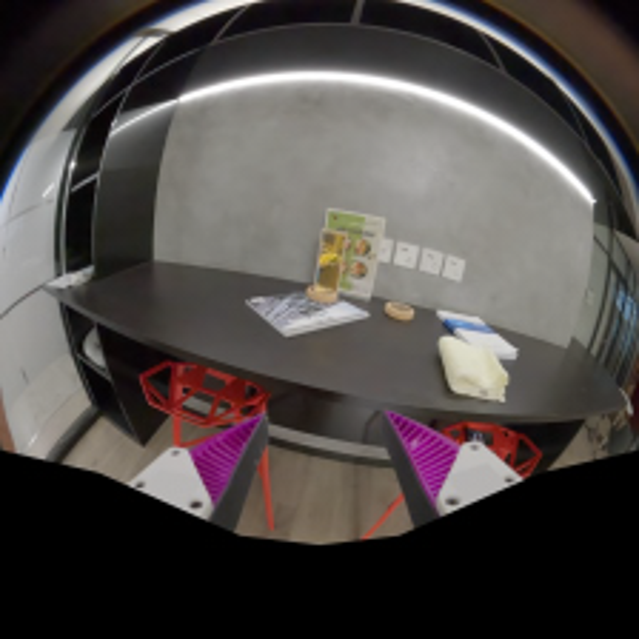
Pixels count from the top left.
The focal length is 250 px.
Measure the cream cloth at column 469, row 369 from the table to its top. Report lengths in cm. About 4.7 cm.
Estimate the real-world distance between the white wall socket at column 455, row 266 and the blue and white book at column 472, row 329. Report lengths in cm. About 26.7 cm.
